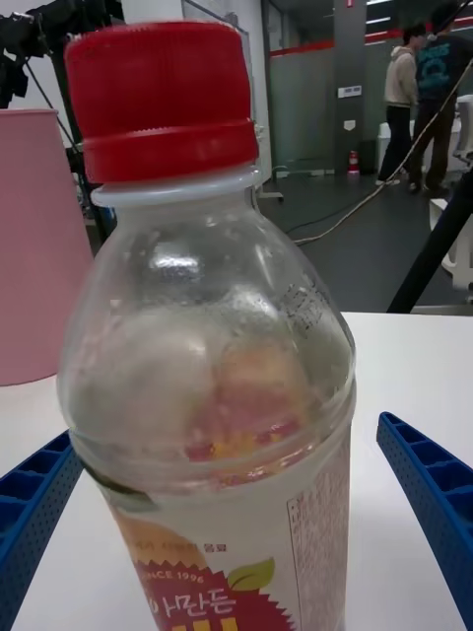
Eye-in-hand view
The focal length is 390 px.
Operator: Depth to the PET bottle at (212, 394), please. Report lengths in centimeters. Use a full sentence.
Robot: By my estimate, the PET bottle at (212, 394) is 6.5 cm from the camera.
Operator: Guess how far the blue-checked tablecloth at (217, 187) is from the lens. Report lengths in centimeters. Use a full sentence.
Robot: I don't see a blue-checked tablecloth.
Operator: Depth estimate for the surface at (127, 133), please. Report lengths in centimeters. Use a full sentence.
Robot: Measured from the camera, the surface at (127, 133) is 6.4 cm away.
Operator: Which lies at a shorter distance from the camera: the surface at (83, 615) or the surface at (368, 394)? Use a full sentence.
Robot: In the depth comparison of the surface at (83, 615) and the surface at (368, 394), the closer one is the surface at (83, 615).
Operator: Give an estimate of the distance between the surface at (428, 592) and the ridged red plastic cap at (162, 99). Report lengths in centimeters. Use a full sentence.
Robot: The real-world distance between the surface at (428, 592) and the ridged red plastic cap at (162, 99) is approximately 21.2 cm.
